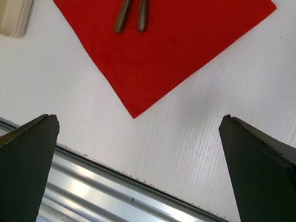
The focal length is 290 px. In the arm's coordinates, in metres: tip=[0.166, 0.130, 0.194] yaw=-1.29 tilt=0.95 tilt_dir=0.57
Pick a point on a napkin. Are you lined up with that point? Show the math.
Napkin: pixel (181, 26)
Where the gripper would land if lowered vertically: (202, 105)
Gap right in the picture ≈ -0.025 m
Gap up in the picture ≈ 0.088 m
Picture right, in the arm's axes = (cos(yaw), sin(yaw)) = (cos(-1.29), sin(-1.29)) = (0.277, -0.961)
Picture up, in the arm's axes = (-sin(yaw), cos(yaw)) = (0.961, 0.277)
Move = gap right × picture right + gap up × picture up = -0.025 × (0.277, -0.961) + 0.088 × (0.961, 0.277) = (0.078, 0.048) m
Goal = tip + move = (0.166, 0.130) + (0.078, 0.048) = (0.244, 0.178) m
Length of the move = √(0.078² + 0.048²) = 0.092 m
Lined up (within 0.02 m)? 0.092 ≥ 0.02, so no
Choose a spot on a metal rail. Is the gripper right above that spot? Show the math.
Metal rail: pixel (128, 197)
Where the gripper would land if lowered vertically: (202, 105)
Gap right in the picture ≈ -0.089 m
Gap up in the picture ≈ -0.115 m
Picture right, in the arm's axes = (cos(yaw), sin(yaw)) = (cos(-1.29), sin(-1.29)) = (0.277, -0.961)
Picture up, in the arm's axes = (-sin(yaw), cos(yaw)) = (0.961, 0.277)
Move = gap right × picture right + gap up × picture up = -0.089 × (0.277, -0.961) + (-0.115) × (0.961, 0.277) = (-0.135, 0.054) m
Goal = tip + move = (0.166, 0.130) + (-0.135, 0.054) = (0.031, 0.184) m
Length of the move = √((-0.135)² + 0.054²) = 0.145 m
Lined up (within 0.02 m)? 0.145 ≥ 0.02, so no
